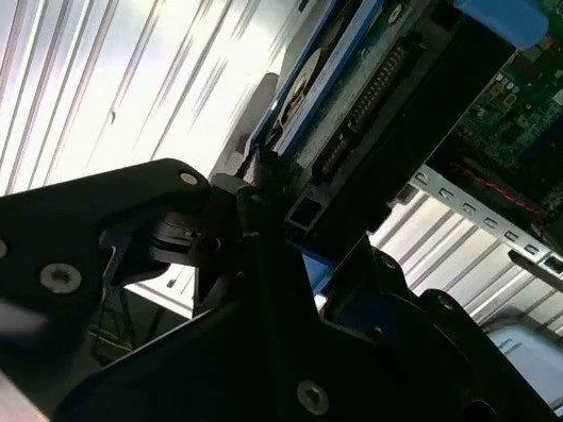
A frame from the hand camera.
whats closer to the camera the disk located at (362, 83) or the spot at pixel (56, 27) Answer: Going with the disk located at (362, 83).
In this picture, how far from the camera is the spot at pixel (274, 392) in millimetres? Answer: 65 mm, roughly.
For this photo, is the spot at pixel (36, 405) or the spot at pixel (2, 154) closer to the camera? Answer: The spot at pixel (36, 405).
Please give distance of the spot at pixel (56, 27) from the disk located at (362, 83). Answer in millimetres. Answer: My estimate is 431 mm.
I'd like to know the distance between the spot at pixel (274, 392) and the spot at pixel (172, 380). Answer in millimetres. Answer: My estimate is 16 mm.
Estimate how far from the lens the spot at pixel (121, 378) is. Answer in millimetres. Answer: Its depth is about 63 mm.
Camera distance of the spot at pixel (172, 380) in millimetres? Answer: It's about 66 mm away.
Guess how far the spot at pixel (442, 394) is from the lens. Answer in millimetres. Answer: Close to 80 mm.
